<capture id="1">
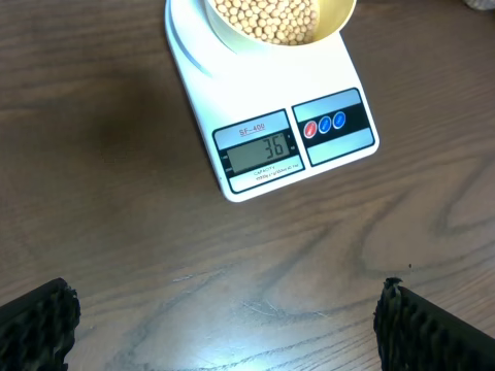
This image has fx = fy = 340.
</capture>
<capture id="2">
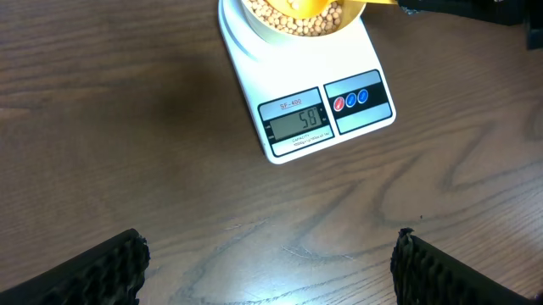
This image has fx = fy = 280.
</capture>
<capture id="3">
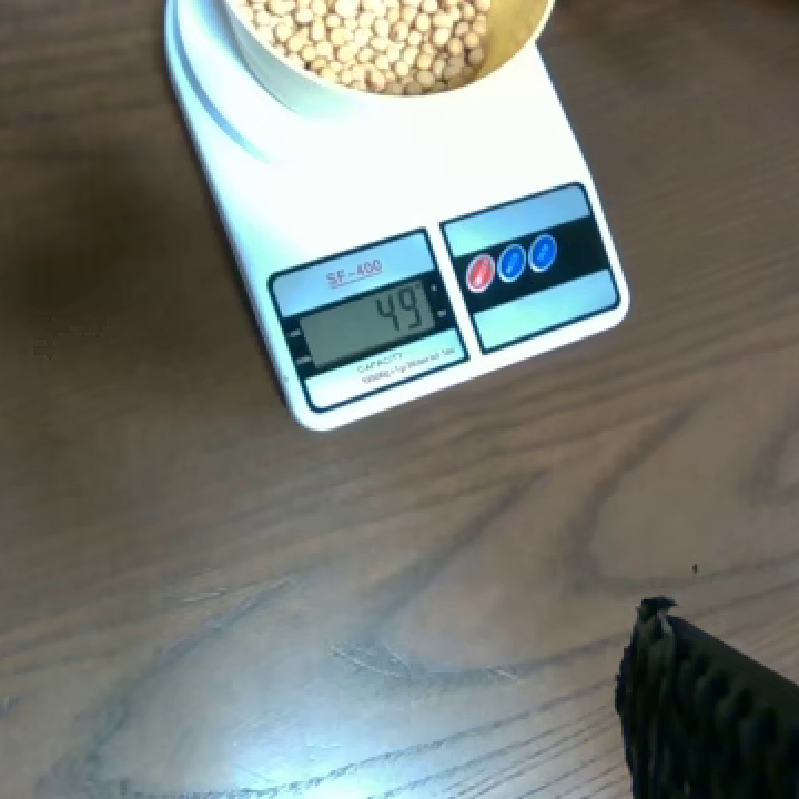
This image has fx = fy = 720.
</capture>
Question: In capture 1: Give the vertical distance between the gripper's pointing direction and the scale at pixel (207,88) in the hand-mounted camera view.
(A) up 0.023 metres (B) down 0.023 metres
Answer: A

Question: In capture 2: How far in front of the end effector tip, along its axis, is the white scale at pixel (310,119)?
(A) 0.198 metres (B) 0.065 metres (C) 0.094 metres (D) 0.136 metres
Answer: A

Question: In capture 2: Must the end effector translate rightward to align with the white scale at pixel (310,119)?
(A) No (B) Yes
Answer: B

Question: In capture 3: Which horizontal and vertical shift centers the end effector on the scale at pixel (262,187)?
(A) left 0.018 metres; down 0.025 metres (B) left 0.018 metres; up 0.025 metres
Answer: B

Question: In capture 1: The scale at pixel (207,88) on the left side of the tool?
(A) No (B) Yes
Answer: B

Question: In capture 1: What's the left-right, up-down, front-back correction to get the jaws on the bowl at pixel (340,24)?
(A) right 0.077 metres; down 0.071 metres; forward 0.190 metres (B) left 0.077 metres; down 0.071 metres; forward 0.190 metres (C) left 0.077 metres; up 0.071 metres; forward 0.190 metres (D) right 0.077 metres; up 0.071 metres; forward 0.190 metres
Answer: D

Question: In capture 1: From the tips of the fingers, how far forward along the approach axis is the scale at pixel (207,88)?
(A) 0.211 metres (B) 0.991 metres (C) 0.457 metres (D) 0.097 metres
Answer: A

